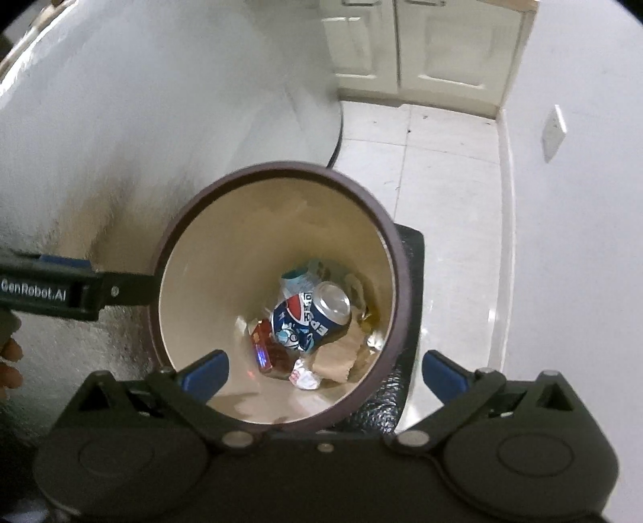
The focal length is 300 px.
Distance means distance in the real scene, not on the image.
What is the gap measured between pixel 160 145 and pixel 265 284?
256mm

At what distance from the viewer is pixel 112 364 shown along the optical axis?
0.941 ft

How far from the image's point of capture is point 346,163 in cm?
86.4

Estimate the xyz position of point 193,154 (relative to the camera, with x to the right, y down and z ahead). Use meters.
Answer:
(-0.184, -0.170, 0.355)

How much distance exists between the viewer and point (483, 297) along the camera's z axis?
69.0 cm

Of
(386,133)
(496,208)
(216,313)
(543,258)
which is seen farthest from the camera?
(386,133)

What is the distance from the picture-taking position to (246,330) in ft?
1.453

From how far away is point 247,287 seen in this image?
0.427m

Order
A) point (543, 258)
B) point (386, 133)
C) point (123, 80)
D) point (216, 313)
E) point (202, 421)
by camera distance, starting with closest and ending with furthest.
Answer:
point (202, 421)
point (123, 80)
point (216, 313)
point (543, 258)
point (386, 133)

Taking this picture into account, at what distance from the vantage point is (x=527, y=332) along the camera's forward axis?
1.600ft

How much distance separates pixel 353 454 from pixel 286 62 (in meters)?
0.658

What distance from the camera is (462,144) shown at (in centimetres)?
81.5

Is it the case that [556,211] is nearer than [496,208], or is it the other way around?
[556,211]

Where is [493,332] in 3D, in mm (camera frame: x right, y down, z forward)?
(414, 133, 656)

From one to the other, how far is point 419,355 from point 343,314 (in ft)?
1.260

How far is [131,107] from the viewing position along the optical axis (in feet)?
0.767

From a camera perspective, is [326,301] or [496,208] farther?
[496,208]

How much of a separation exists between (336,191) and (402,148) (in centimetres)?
70.1

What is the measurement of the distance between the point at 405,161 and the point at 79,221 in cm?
83.5

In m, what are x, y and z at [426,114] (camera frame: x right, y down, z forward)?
(0.334, -0.559, 0.869)

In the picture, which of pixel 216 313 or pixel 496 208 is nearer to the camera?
pixel 216 313

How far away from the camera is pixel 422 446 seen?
0.170 ft

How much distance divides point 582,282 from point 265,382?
485 mm
